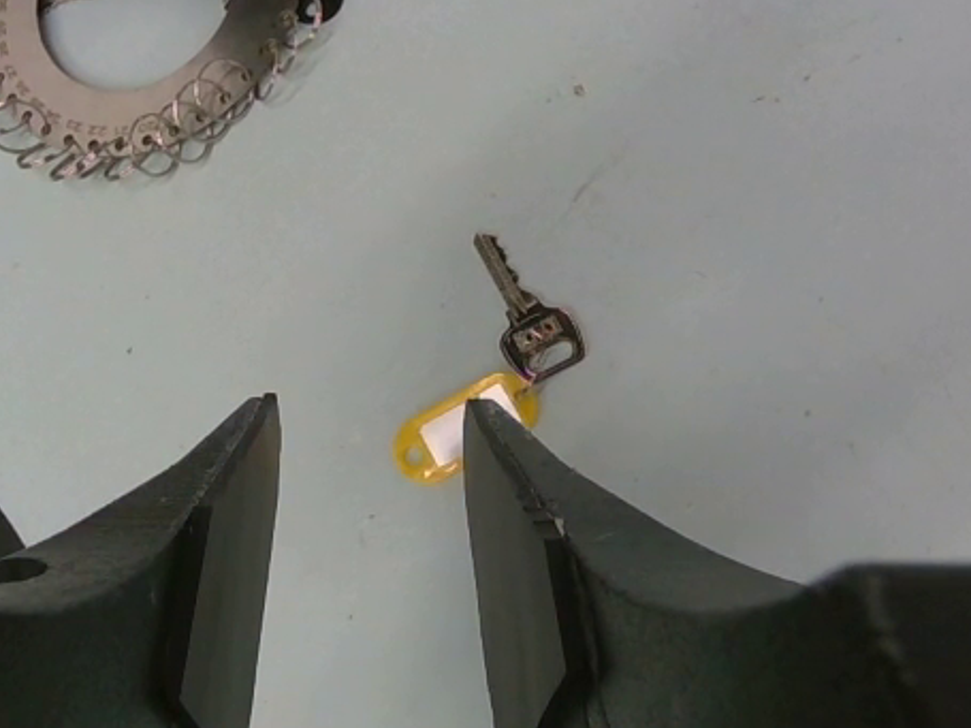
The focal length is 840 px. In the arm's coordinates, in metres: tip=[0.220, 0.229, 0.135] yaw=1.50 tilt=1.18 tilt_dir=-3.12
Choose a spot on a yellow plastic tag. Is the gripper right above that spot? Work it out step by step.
Yellow plastic tag: pixel (432, 438)
Going straight down, the gripper lands at: (462, 479)
Error right in the picture: about -0.009 m
Error up in the picture: about 0.013 m
Picture right, in the arm's axes = (cos(yaw), sin(yaw)) = (cos(1.50), sin(1.50)) = (0.071, 0.997)
Picture up, in the arm's axes = (-sin(yaw), cos(yaw)) = (-0.997, 0.071)
Move = error right * picture right + error up * picture up = -0.009 * (0.071, 0.997) + 0.013 * (-0.997, 0.071) = (-0.014, -0.008) m
Target = tip + move = (0.220, 0.229) + (-0.014, -0.008) = (0.206, 0.221) m
Distance to move = sqrt((-0.014)^2 + (-0.008)^2) = 0.016 m
Lined up (within 0.02 m)? 0.016 < 0.02, so yes
